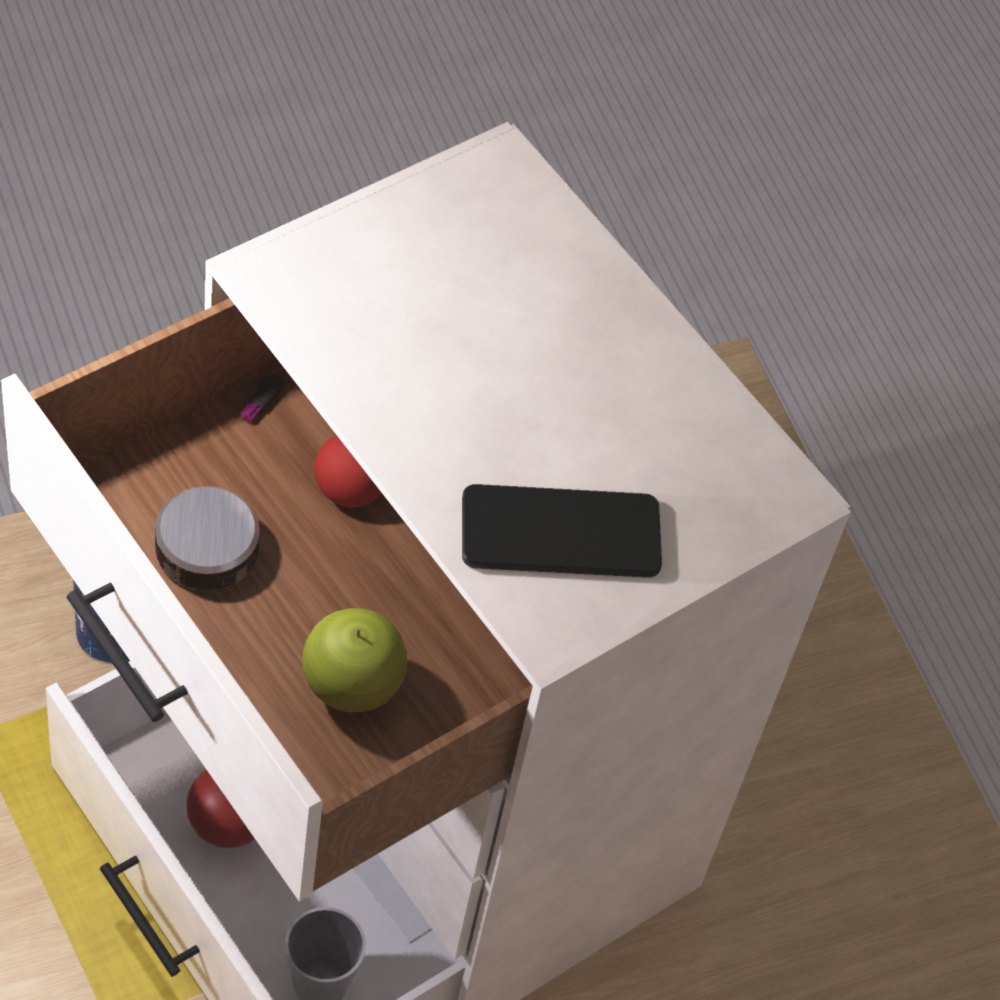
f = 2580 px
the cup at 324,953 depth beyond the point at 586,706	0.5 metres
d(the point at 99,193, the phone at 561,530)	2.0 metres
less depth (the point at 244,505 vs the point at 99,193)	The point at 244,505
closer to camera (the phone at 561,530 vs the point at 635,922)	The phone at 561,530
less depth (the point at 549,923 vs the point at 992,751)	The point at 549,923
